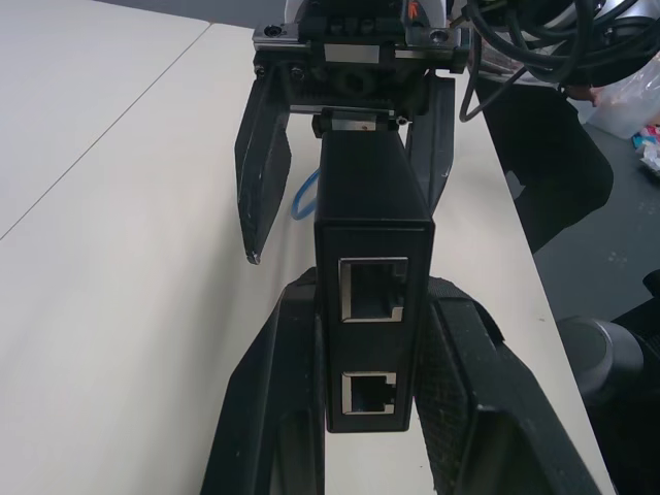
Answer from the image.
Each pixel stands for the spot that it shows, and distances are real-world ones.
point (307,342) ↔ point (264,109) distance	9.6 centimetres
lens-to-point (411,238) distance	6.8 centimetres
Euclidean distance point (441,142) to point (411,238)	7.2 centimetres
point (307,342) range from camera	6.7 centimetres
point (441,142) distance to camera	12.9 centimetres
camera-to-point (191,242) distance	27.7 centimetres
foreground pick, point (414,325) vs point (264,109)	point (414,325)
depth of point (171,343)	22.3 centimetres
